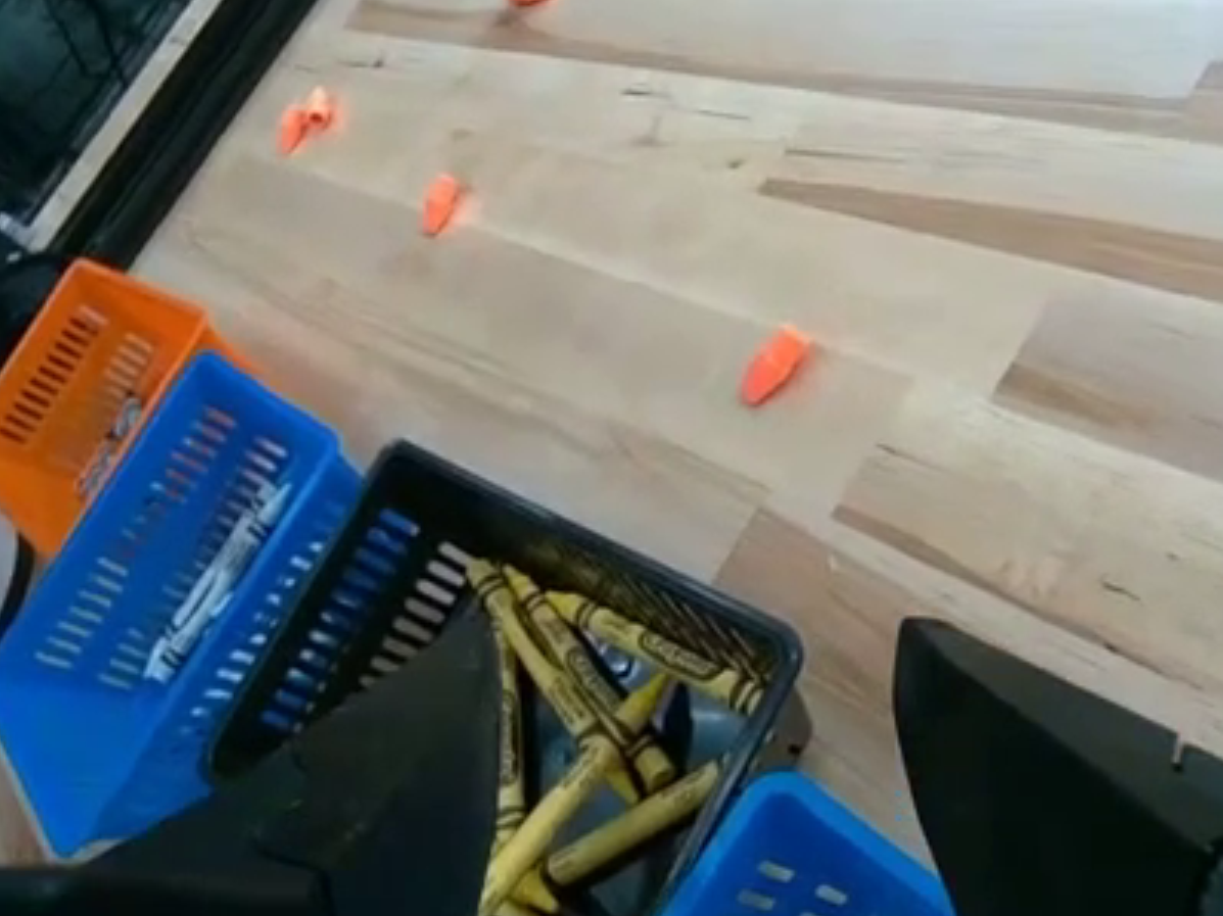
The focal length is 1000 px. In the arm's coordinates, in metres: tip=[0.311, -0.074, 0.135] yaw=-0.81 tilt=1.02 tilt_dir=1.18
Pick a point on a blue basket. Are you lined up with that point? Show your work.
Blue basket: pixel (99, 730)
Spot straight below the gripper: (1040, 863)
Offset right in the image ~ -0.311 m
Offset up in the image ~ 0.068 m
Image right, in the arm's axes = (cos(yaw), sin(yaw)) = (cos(-0.81), sin(-0.81)) = (0.689, -0.724)
Image up, in the arm's axes = (-sin(yaw), cos(yaw)) = (0.724, 0.689)
Move = offset right * image right + offset up * image up = -0.311 * (0.689, -0.724) + 0.068 * (0.724, 0.689) = (-0.165, 0.272) m
New position = tip + move = (0.311, -0.074) + (-0.165, 0.272) = (0.146, 0.198) m
Distance to move = sqrt((-0.165)**2 + 0.272**2) = 0.318 m
Lined up (within 0.02 m)? 0.318 >= 0.02, so no
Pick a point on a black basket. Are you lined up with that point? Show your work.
Black basket: pixel (433, 519)
Spot straight below the gripper: (1040, 863)
Offset right in the image ~ -0.151 m
Offset up in the image ~ 0.110 m
Image right, in the arm's axes = (cos(yaw), sin(yaw)) = (cos(-0.81), sin(-0.81)) = (0.689, -0.724)
Image up, in the arm's axes = (-sin(yaw), cos(yaw)) = (0.724, 0.689)
Move = offset right * image right + offset up * image up = -0.151 * (0.689, -0.724) + 0.110 * (0.724, 0.689) = (-0.024, 0.185) m
New position = tip + move = (0.311, -0.074) + (-0.024, 0.185) = (0.287, 0.111) m
Distance to move = sqrt((-0.024)**2 + 0.185**2) = 0.187 m
Lined up (within 0.02 m)? 0.187 >= 0.02, so no
